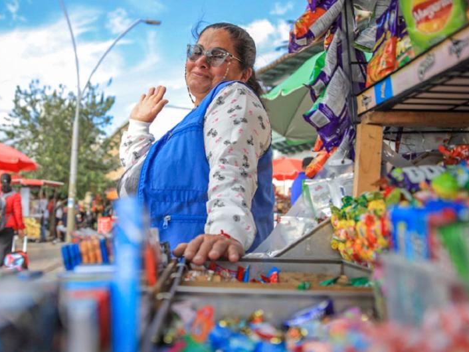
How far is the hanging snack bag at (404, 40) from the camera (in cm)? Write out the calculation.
Opposite edges: (401, 14), (399, 68)
Physical size ≈ 14.9 cm
Size in pixels = √((401 − 399)² + (68 − 14)²) = 54 px
Focal length ≈ 430 px
Depth = focal length × physical size / size in pixels = 430 × 14.9 / 54 = 118.6 cm
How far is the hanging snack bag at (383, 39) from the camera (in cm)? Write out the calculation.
Opposite edges: (390, 0), (385, 76)
Physical size ≈ 23.6 cm
Size in pixels = √((390 − 385)² + (76 − 0)²) = 76 px
Depth = focal length × physical size / size in pixels = 430 × 23.6 / 76 = 133.5 cm
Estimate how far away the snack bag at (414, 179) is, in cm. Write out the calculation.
Opposite edges: (386, 174), (445, 171)
Physical size ≈ 12.3 cm
Size in pixels = √((445 − 386)² + (174 − 171)²) = 59 px
Depth = focal length × physical size / size in pixels = 430 × 12.3 / 59 = 89.6 cm
